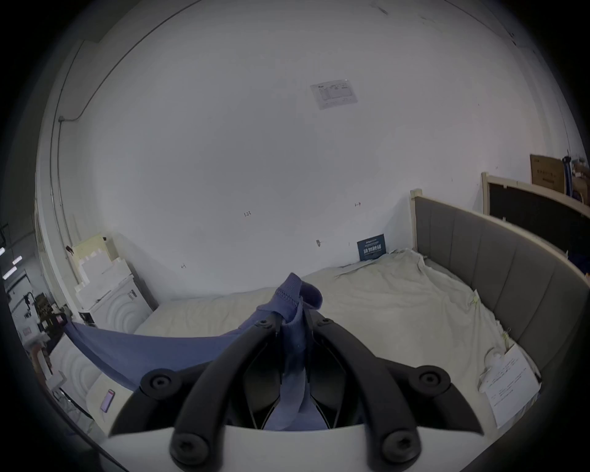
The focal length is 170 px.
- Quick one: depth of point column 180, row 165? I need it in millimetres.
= 887
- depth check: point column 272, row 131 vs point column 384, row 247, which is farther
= point column 384, row 247
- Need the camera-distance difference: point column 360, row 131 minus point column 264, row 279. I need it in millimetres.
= -307
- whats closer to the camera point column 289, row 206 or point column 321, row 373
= point column 321, row 373
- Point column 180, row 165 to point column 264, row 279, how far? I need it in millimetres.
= 918
